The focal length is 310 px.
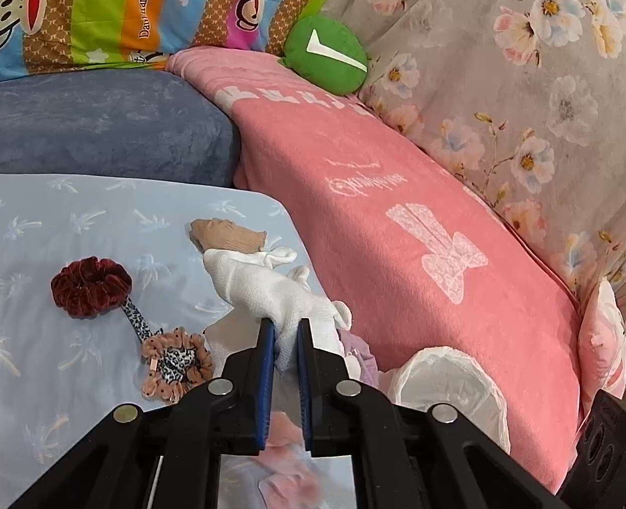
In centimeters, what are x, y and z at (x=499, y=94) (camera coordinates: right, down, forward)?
(61.4, -50.7, 77.7)

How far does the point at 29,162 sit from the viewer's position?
339mm

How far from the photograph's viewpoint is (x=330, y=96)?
3.136 ft

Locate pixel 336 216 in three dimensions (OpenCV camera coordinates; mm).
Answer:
(41, -66, 540)

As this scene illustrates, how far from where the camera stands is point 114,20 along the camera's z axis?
50.4 cm

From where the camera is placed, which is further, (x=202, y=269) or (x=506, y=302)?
(x=506, y=302)

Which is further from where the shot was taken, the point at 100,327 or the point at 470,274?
the point at 470,274

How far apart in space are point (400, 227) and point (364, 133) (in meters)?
0.424

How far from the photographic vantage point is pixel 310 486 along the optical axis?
237 mm

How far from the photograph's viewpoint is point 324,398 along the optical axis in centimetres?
7.8

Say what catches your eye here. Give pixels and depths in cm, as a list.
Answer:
- orange leopard scrunchie (175, 363): 24.4 cm
- grey-blue cushion (80, 130): 42.5 cm
- dark red scrunchie (90, 286): 24.3 cm
- pink blanket (408, 220): 58.4 cm
- white glove (266, 289): 12.2 cm

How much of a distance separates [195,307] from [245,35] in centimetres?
97.3

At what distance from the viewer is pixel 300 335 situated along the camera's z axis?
10.7 centimetres

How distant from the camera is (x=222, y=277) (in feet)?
0.414

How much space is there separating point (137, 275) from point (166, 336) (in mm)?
94

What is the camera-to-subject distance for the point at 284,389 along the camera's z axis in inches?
4.85

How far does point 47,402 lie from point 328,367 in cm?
26.3

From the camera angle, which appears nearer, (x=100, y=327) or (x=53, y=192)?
(x=100, y=327)
